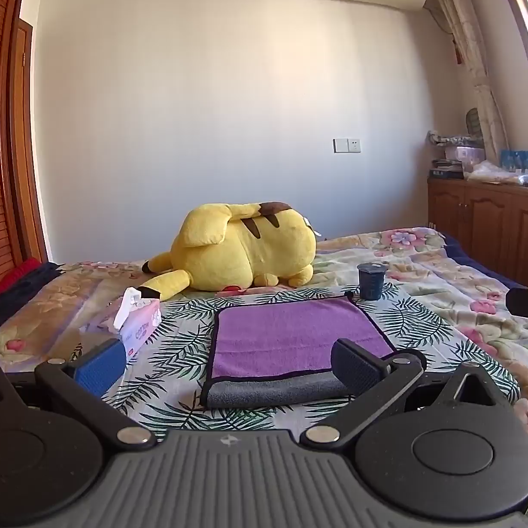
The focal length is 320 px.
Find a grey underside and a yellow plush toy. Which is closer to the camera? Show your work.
Grey underside: pixel (275, 393), depth ≈ 36.0 cm
Yellow plush toy: pixel (245, 249), depth ≈ 81.1 cm
Depths: 36.0 < 81.1
Closer: grey underside
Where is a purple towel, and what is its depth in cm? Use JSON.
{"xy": [292, 335], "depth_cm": 52.0}
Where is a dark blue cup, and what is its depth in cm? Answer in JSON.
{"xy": [371, 281], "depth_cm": 62.0}
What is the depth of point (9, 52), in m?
0.674
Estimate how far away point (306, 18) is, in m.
1.467
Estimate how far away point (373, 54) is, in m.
1.524
